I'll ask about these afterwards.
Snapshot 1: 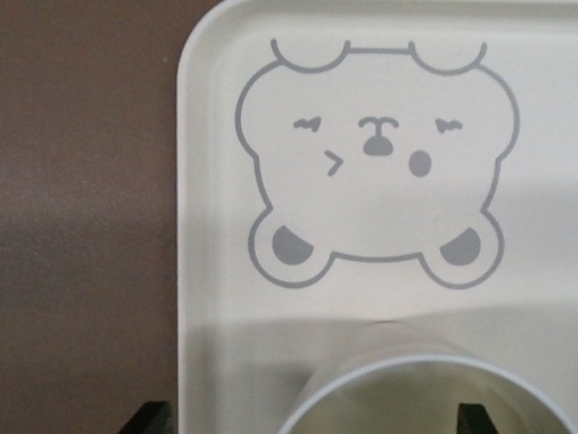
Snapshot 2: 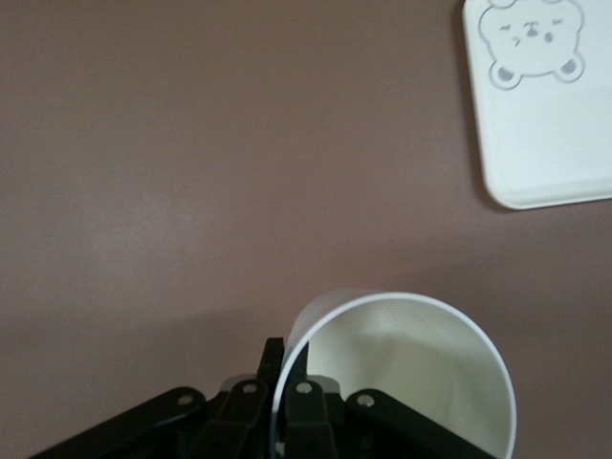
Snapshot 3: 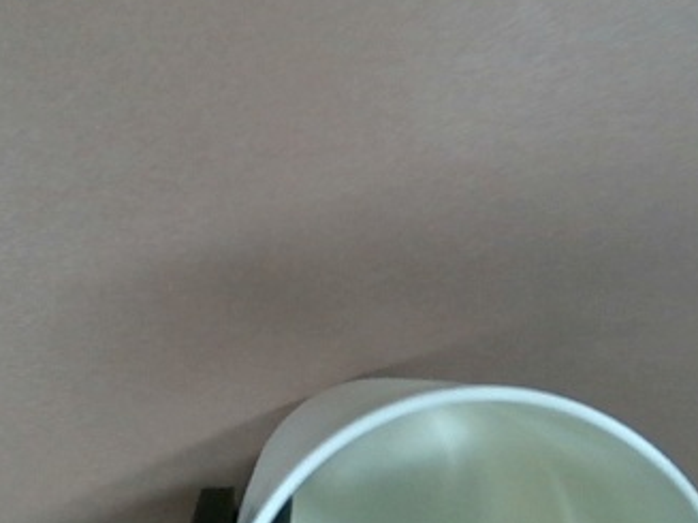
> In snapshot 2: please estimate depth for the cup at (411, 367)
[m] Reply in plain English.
The camera is separated from the cup at (411, 367) by 0.187 m.
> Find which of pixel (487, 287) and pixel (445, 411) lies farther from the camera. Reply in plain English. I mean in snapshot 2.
Out of pixel (487, 287) and pixel (445, 411), the one further from the camera is pixel (487, 287).
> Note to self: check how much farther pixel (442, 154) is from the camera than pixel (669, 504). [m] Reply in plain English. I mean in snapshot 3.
From the viewpoint, pixel (442, 154) is farther than pixel (669, 504) by approximately 0.059 m.
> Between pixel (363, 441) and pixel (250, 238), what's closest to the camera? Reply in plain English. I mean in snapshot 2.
Comparing pixel (363, 441) and pixel (250, 238), the smaller distance from the camera belongs to pixel (363, 441).
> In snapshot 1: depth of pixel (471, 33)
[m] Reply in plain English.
The estimated depth of pixel (471, 33) from the camera is 0.185 m.
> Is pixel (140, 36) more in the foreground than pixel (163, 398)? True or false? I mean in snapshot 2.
false
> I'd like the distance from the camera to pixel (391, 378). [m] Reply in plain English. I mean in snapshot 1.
The z-distance from the camera to pixel (391, 378) is 0.184 m.
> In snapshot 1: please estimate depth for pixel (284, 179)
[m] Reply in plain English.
From the lens, pixel (284, 179) is about 0.191 m away.
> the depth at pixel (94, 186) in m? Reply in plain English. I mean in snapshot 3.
From the lens, pixel (94, 186) is about 0.191 m away.
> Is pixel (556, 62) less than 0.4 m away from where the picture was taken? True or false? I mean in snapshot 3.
true
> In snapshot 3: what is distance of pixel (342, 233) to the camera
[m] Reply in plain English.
Pixel (342, 233) has a depth from the camera of 0.202 m.
